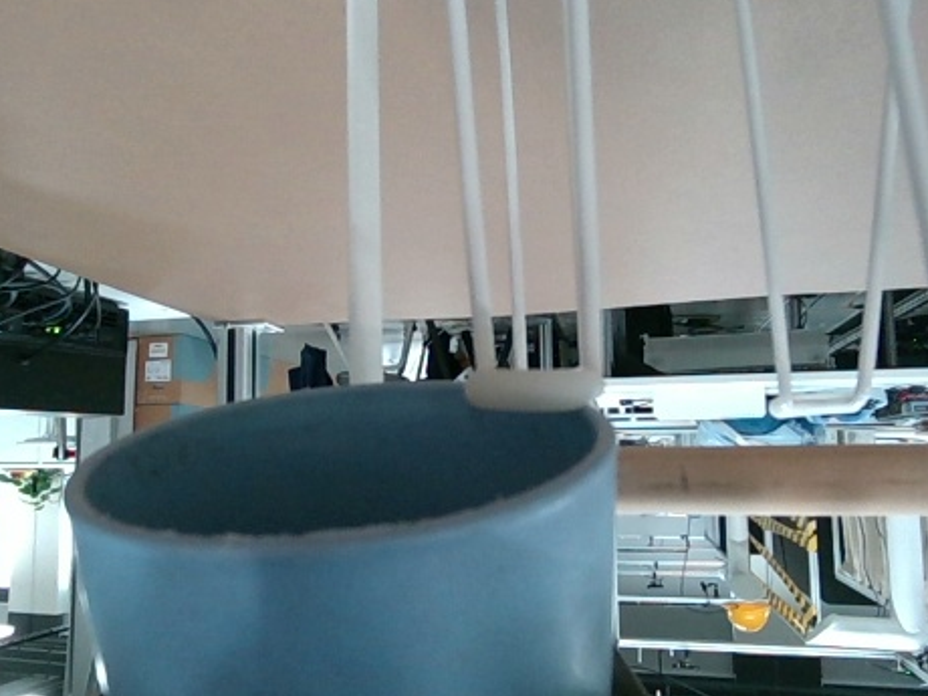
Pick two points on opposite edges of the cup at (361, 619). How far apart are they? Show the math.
Actual size ≈ 6.2 cm
Opposite edges: (91, 619), (612, 619)
Size in pixels = 612 - 91 = 521 px
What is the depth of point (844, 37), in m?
0.31
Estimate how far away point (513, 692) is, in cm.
8.5
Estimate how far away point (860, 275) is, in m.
0.70
